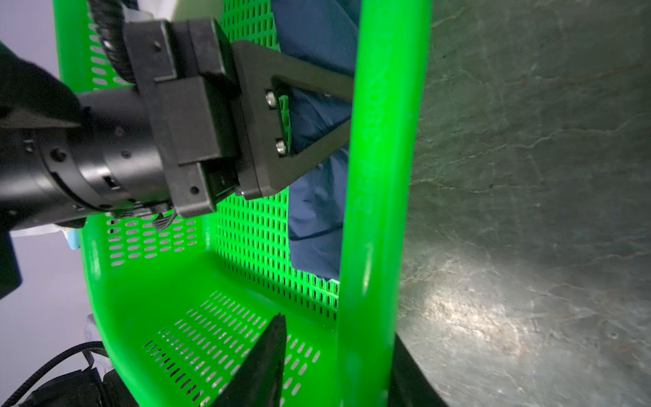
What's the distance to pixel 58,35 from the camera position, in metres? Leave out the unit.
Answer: 0.180
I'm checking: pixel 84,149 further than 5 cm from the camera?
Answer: Yep.
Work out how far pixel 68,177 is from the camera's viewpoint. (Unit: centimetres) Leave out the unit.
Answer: 10.6
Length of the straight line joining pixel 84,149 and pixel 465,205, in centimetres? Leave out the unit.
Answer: 19.0
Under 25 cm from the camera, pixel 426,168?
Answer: Yep.
